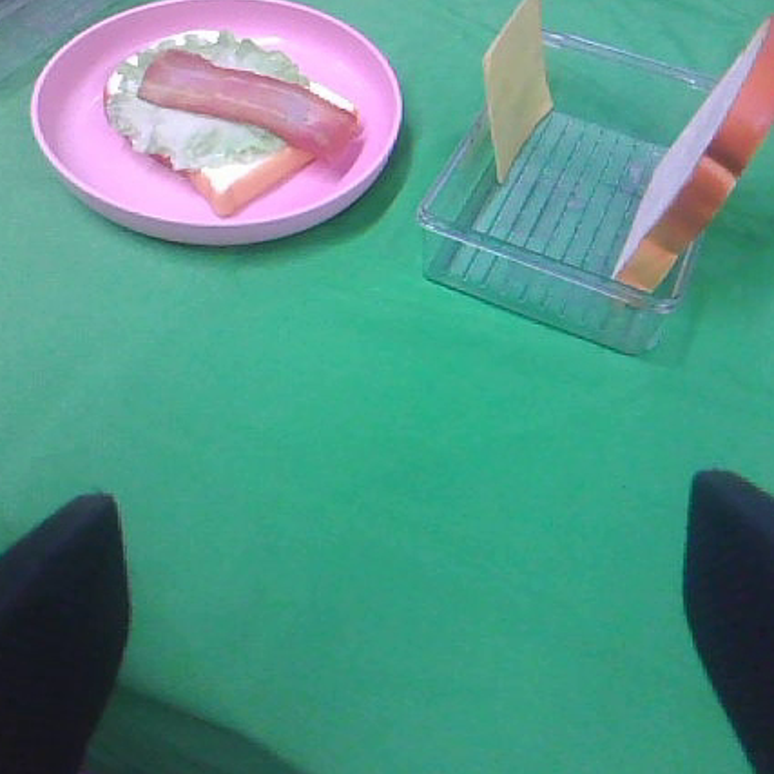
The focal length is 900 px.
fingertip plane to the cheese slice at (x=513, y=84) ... 42.5 cm.
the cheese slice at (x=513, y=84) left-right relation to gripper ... Right.
